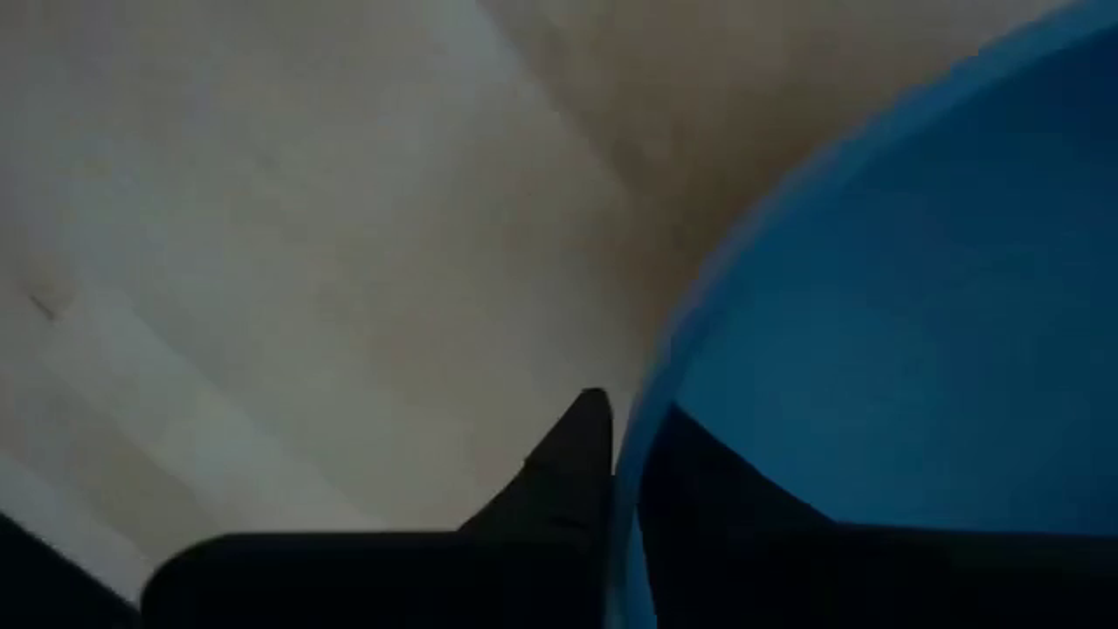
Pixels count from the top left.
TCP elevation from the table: 34 millimeters
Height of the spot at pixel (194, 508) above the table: 0 millimeters
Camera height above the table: 125 millimeters
